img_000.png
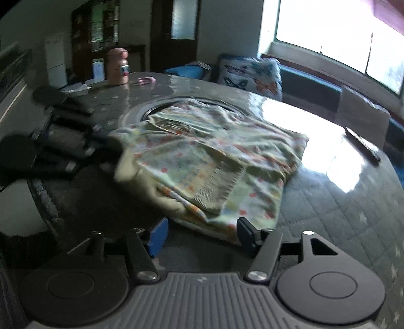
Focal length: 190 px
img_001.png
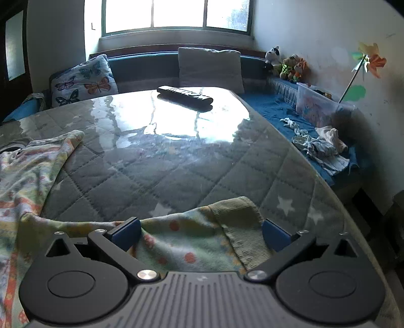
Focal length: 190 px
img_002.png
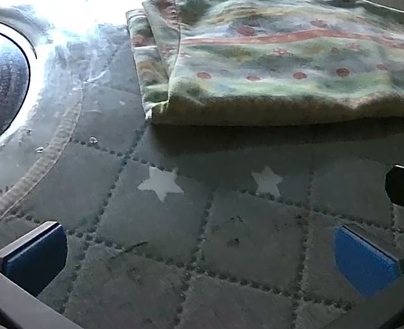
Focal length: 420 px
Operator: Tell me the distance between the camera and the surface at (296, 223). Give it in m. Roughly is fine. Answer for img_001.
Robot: 0.17 m
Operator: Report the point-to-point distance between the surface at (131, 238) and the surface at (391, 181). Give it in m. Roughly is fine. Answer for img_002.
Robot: 0.13 m
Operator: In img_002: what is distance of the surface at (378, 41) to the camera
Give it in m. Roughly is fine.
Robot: 0.33 m
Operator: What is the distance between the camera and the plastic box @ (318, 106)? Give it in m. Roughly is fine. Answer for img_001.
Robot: 1.03 m
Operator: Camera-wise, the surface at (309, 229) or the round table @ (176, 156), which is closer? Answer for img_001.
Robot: the surface at (309, 229)
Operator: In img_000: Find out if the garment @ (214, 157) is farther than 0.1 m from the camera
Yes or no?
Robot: yes
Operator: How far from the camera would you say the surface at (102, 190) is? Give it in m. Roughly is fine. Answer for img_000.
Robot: 0.22 m
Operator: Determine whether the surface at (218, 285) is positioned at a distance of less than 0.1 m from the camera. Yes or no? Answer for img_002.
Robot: no
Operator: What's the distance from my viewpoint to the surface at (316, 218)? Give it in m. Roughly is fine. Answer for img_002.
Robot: 0.22 m
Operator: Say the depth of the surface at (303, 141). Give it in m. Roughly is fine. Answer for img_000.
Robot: 0.34 m
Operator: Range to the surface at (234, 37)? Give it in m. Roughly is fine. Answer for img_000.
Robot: 1.69 m
